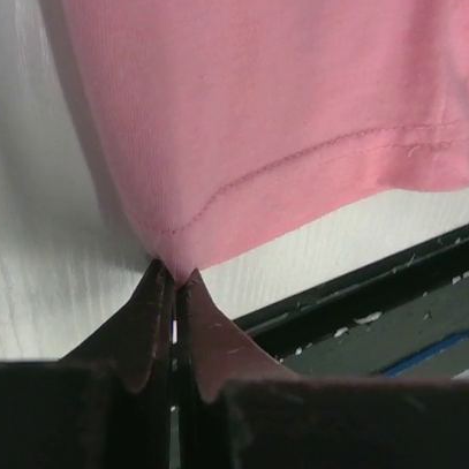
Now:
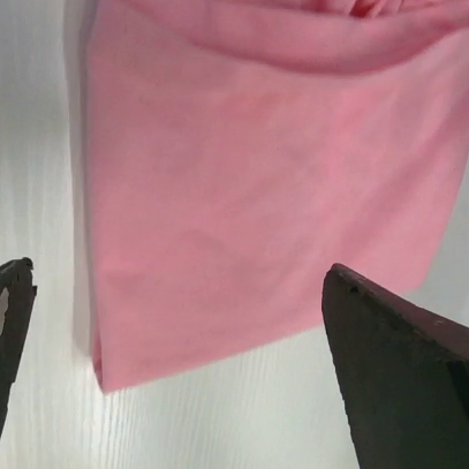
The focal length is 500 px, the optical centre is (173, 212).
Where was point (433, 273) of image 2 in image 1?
out of view
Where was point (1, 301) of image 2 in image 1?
on the gripper
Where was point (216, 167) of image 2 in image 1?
out of view
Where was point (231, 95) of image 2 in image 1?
out of view
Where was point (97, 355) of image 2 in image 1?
out of view
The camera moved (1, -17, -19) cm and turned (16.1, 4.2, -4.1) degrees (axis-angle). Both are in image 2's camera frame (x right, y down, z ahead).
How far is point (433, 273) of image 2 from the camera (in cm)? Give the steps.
Match in image 1: out of view, so can't triangulate
Estimated depth ≈ 36.4 cm
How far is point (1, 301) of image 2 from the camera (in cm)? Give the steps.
Match in image 1: it moves with the camera, so can't triangulate
Estimated depth ≈ 12.5 cm
